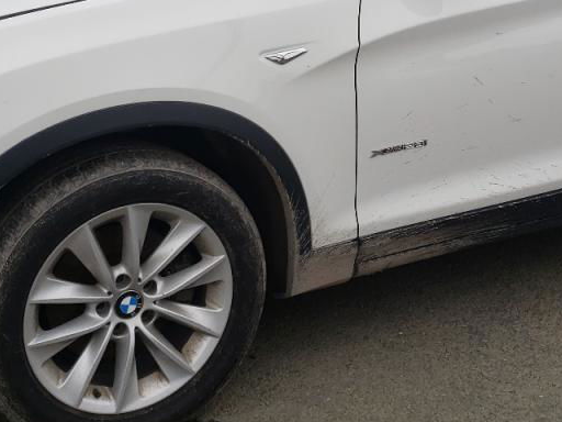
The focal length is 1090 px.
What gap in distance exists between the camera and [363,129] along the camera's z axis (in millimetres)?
3099

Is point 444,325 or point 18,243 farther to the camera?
point 444,325

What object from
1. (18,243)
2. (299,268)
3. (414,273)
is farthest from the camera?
(414,273)

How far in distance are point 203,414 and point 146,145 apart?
0.83m

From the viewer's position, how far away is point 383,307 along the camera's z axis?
3870mm

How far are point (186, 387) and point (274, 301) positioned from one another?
0.94 m

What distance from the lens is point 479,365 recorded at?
345 cm

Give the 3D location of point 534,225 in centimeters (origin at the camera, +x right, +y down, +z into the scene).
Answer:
(82, 5, 353)

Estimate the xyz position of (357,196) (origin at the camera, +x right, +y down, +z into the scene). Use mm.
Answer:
(222, -44, 3177)

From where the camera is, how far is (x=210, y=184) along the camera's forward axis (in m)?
2.92

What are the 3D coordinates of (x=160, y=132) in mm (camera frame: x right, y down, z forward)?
(-319, -211, 2928)

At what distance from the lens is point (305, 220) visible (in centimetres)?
312

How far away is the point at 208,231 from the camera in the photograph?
296 cm

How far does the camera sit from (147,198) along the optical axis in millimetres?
2828

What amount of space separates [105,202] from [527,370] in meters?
1.46

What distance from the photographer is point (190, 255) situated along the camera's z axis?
3037 mm

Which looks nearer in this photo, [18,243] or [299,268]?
[18,243]

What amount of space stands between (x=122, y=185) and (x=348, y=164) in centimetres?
68

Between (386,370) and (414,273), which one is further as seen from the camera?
(414,273)

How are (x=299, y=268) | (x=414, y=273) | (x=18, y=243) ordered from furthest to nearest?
1. (x=414, y=273)
2. (x=299, y=268)
3. (x=18, y=243)

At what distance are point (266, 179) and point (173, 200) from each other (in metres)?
0.32

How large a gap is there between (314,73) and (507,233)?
94 centimetres

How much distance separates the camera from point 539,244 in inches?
172
